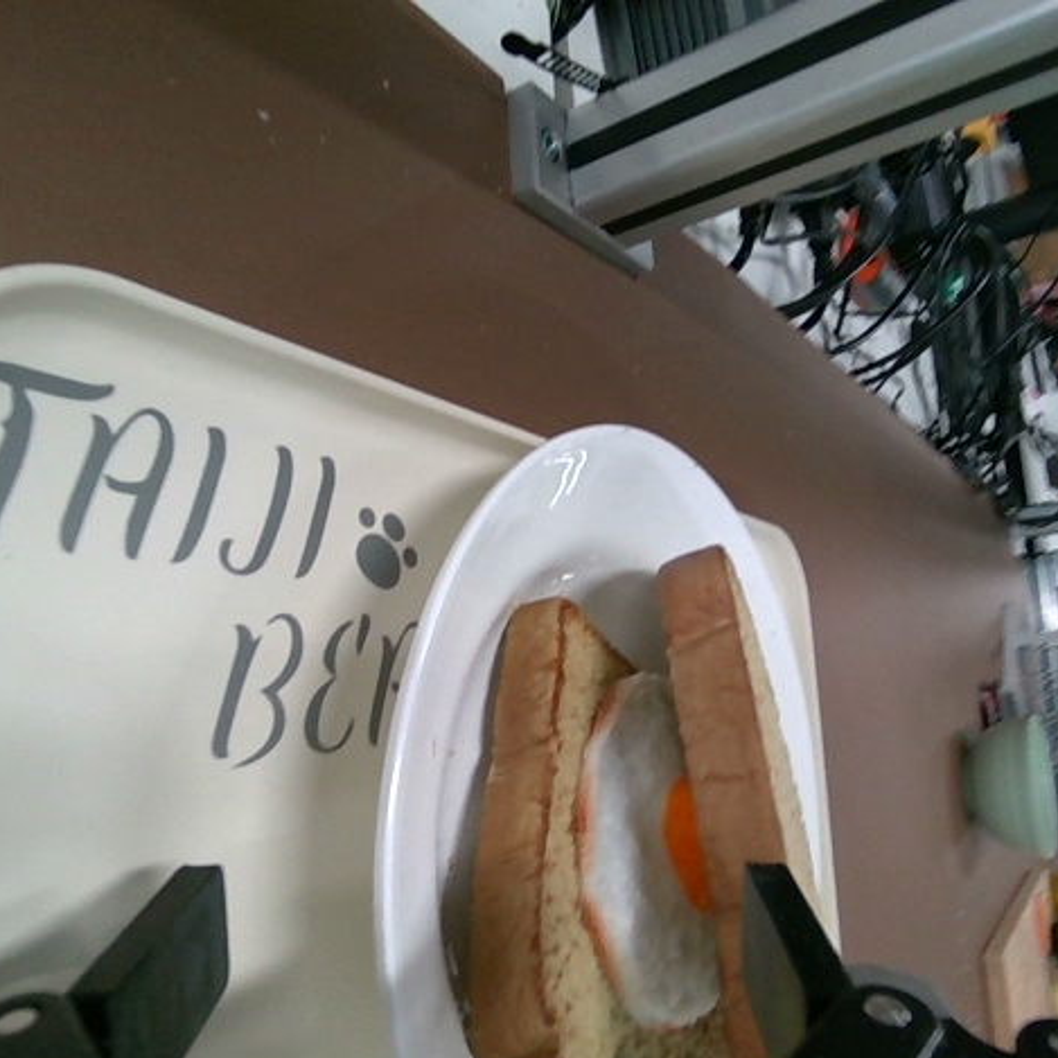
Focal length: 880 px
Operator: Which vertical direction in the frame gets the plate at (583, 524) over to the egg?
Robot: down
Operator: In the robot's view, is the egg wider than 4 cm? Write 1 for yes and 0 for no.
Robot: 0
